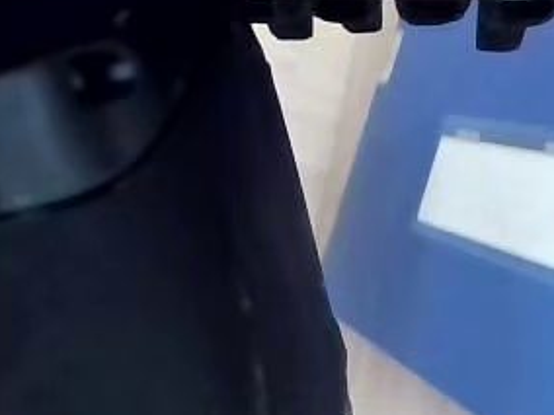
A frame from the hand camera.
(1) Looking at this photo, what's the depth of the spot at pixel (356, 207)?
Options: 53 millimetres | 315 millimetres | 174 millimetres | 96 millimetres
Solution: 315 millimetres
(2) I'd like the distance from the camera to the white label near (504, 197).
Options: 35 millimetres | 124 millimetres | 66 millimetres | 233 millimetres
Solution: 233 millimetres
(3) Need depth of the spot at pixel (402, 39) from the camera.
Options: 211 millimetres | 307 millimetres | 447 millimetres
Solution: 307 millimetres
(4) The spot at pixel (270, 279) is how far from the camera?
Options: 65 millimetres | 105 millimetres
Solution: 65 millimetres
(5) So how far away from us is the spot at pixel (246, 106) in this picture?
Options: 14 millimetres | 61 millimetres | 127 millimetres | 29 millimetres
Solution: 61 millimetres
